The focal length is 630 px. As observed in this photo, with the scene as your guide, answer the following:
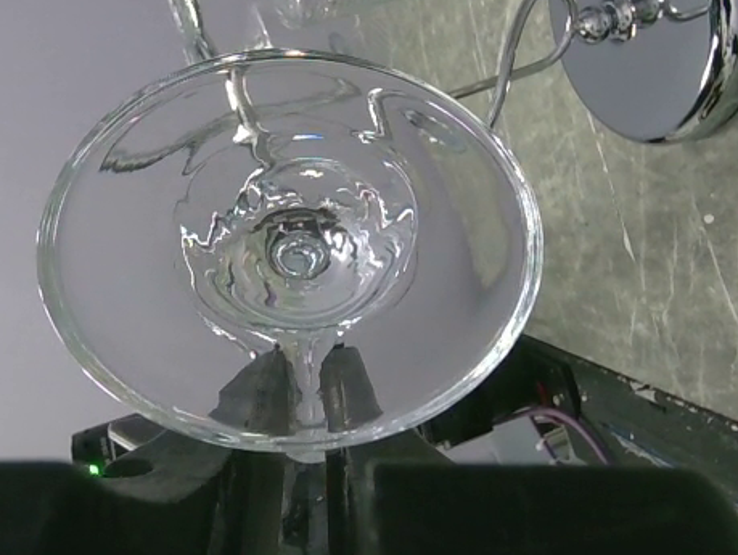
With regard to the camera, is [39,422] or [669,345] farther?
[39,422]

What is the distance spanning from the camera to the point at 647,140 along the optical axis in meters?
0.36

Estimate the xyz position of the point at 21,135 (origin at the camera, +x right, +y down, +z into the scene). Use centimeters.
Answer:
(-49.4, -20.1, 86.4)

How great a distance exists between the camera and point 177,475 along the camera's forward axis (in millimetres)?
39

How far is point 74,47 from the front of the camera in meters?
0.87

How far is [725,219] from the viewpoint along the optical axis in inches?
13.78

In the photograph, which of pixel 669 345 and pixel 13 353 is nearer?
pixel 669 345

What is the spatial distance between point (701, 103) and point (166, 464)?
1.041 ft

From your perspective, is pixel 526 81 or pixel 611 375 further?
pixel 611 375

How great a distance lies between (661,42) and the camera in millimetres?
314

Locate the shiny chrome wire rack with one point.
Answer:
[684, 8]

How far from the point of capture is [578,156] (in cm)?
46.8

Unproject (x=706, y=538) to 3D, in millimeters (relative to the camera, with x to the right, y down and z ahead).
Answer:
(17, 13, 33)

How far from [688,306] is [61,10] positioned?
87.5 cm

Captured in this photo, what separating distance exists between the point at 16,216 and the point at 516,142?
27.90 inches

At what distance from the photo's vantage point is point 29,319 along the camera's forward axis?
889mm

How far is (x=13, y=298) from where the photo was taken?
88.2 centimetres

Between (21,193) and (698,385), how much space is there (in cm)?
86.0
